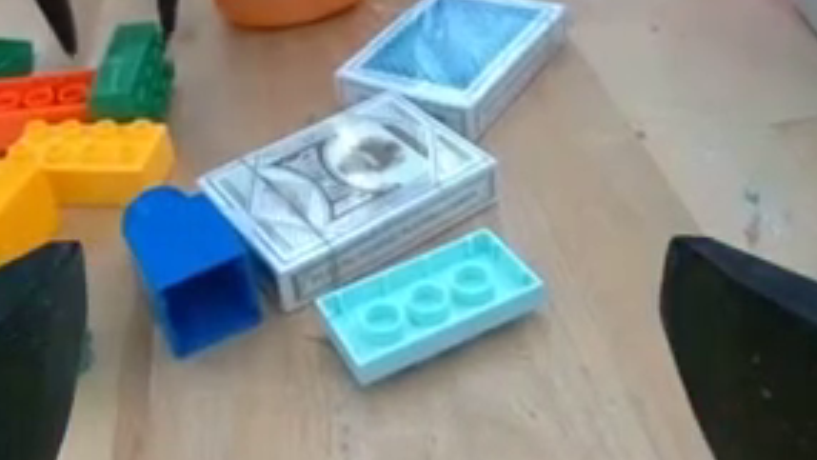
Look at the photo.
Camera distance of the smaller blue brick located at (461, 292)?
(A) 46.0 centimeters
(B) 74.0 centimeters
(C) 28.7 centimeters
C
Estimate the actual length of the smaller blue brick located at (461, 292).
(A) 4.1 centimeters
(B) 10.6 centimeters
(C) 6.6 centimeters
C
